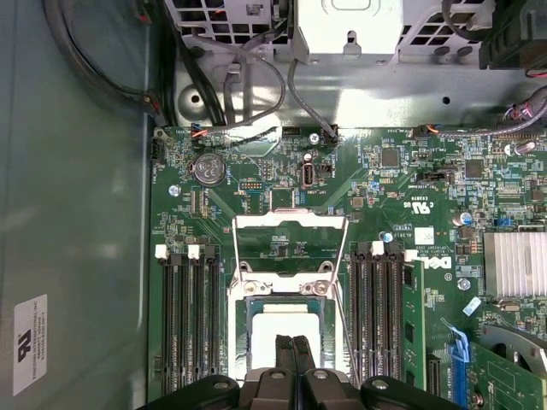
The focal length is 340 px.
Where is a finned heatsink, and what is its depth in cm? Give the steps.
Position in the image: (516, 266)
Opposite edges: (515, 232), (515, 296)
Size in the image = 296 - 232 = 64 px
Real size ~ 4.1 cm
Depth = focal length * real size / size in the image = 340 * 4.1 / 64 = 21.8 cm
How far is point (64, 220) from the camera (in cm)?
13.8
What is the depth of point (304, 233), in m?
0.23
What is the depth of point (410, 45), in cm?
24.1
